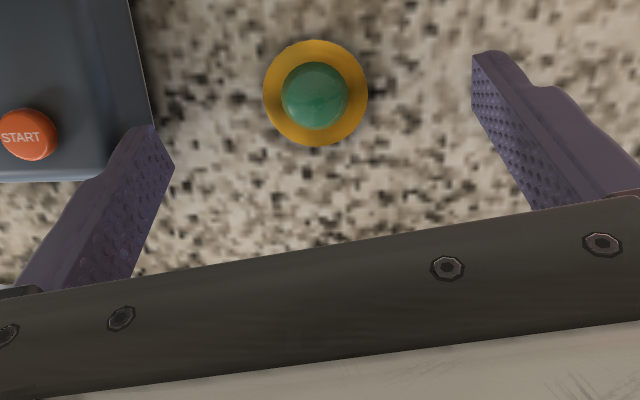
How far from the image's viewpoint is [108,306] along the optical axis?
0.069 meters

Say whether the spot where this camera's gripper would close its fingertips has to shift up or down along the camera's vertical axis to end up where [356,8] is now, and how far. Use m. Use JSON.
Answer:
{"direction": "up", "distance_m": 0.045}

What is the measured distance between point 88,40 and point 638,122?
216 mm

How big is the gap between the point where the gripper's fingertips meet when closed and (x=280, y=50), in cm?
4.2

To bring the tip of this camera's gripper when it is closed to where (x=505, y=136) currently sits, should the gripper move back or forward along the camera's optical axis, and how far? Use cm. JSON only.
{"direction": "back", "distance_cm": 3.4}

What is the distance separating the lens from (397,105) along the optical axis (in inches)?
7.11

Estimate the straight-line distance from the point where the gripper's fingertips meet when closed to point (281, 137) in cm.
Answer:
4.2

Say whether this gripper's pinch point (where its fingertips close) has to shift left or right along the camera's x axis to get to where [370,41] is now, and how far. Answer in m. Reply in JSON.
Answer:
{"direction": "right", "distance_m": 0.024}

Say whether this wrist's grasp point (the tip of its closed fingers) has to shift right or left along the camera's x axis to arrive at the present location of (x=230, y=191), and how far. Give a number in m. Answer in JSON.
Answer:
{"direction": "left", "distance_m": 0.039}

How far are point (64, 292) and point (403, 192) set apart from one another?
0.494 ft

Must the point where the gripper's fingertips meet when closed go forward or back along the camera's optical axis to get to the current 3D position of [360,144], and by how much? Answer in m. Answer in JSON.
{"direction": "forward", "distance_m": 0.039}

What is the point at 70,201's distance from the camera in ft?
0.398

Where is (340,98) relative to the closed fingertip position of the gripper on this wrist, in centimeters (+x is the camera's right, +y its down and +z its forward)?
(1.1, -1.0, 1.8)

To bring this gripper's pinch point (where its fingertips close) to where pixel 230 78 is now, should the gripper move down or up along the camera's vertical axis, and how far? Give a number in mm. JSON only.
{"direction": "up", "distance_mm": 22}

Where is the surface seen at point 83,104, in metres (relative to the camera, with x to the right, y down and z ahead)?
(-0.082, -0.033, 0.146)

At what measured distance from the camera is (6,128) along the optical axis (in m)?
0.144

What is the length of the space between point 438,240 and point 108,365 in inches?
2.02

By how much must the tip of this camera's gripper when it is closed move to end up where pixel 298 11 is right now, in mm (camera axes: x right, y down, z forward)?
(-5, -45, 17)

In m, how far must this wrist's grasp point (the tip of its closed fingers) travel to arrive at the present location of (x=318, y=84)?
0.021

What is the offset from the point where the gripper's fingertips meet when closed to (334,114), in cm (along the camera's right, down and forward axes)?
(0.9, -0.5, 2.0)
